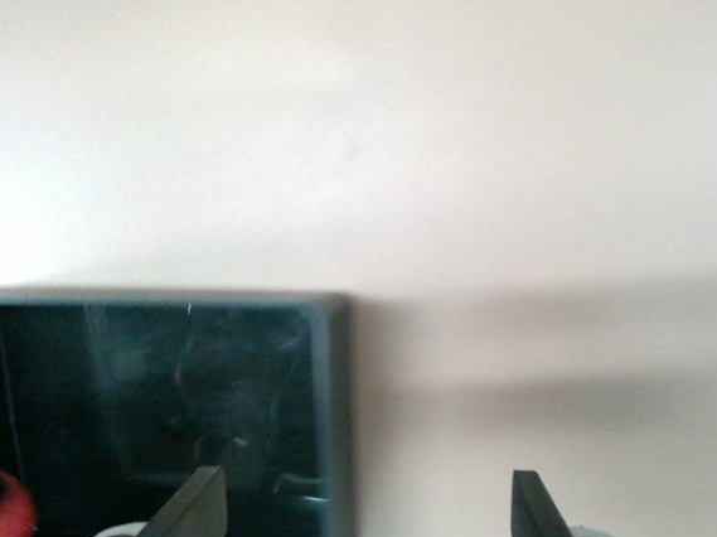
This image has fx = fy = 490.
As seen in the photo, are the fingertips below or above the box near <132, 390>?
Below
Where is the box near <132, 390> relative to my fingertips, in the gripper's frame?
Left: 201 mm, down: 32 mm, forward: 214 mm
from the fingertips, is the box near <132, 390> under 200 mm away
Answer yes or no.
No
